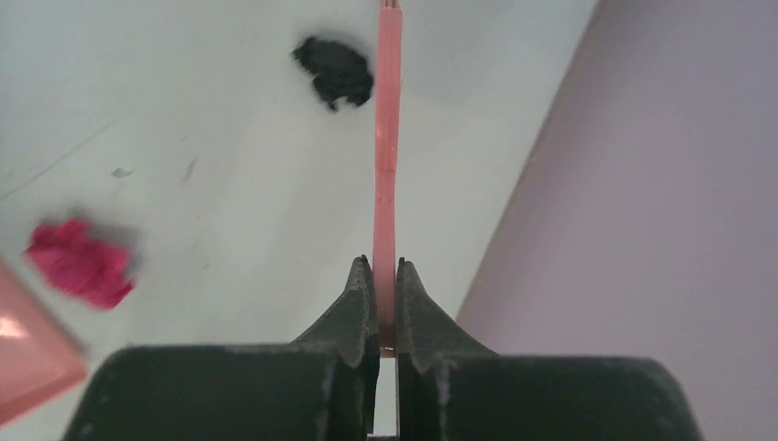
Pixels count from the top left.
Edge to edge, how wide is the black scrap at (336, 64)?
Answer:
4.6 centimetres
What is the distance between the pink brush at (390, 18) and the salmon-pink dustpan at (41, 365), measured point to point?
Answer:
37.7 centimetres
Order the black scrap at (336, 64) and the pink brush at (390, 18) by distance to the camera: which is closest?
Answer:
the pink brush
